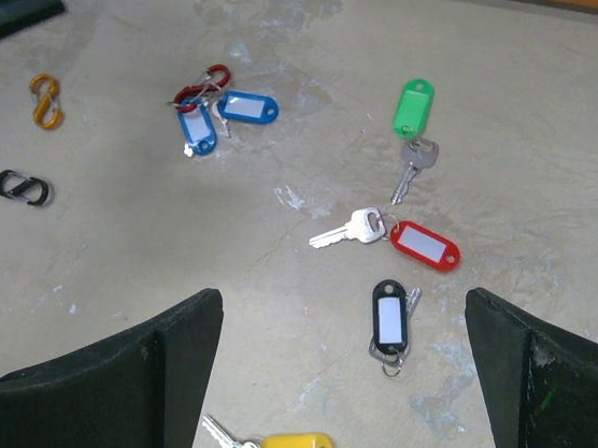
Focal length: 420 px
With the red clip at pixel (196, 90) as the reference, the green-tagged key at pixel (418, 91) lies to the right in the picture.
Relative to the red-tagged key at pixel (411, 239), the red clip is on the left in the image.
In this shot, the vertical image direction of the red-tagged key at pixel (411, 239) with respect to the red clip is down.
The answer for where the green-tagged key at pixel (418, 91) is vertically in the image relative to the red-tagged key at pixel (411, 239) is up.
